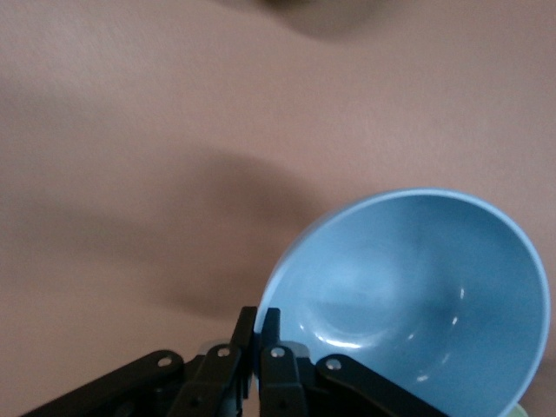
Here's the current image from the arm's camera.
Relative to the camera, is the spot at (314, 39) farther off than the spot at (362, 386)?
Answer: yes
